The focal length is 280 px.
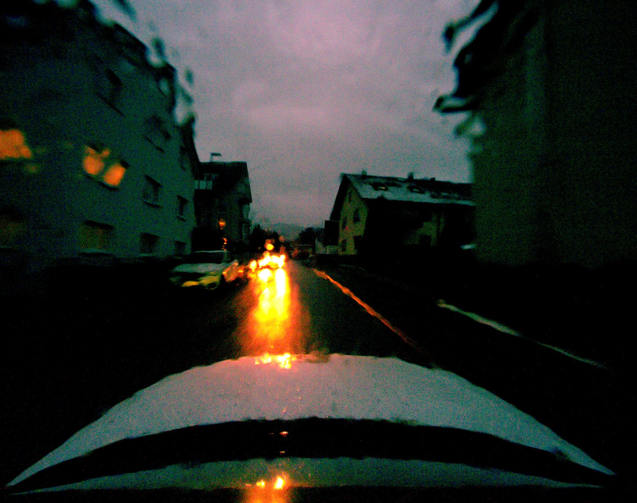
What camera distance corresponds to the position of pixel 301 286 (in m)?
12.3

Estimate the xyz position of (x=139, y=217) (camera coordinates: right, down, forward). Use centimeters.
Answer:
(-781, -147, 1180)

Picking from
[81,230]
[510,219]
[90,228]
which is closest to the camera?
[510,219]

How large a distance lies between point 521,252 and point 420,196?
24.4 metres

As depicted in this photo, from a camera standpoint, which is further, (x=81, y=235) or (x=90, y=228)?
(x=90, y=228)

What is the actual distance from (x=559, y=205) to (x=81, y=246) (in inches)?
500

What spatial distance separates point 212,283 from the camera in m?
9.28

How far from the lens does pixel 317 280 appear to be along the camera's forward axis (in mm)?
15247

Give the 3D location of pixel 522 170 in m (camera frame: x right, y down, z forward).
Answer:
(4.81, -1.90, 6.85)

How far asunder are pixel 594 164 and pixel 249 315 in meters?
7.37

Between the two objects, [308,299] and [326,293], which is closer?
[308,299]

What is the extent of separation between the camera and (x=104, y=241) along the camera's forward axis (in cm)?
1004

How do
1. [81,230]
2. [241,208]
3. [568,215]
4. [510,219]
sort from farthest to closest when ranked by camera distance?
1. [241,208]
2. [81,230]
3. [510,219]
4. [568,215]

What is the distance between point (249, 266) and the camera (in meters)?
16.6

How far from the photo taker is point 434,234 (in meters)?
29.5

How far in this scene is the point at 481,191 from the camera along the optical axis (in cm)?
844

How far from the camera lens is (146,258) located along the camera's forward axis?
40.7ft

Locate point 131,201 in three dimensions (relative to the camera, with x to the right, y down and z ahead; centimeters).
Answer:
(-774, -204, 1113)

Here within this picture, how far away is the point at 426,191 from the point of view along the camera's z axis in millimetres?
31495

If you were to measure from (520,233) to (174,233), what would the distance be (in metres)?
15.3

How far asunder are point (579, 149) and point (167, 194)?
51.0 feet

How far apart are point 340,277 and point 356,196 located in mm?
16593

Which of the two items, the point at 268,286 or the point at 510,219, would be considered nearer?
the point at 510,219
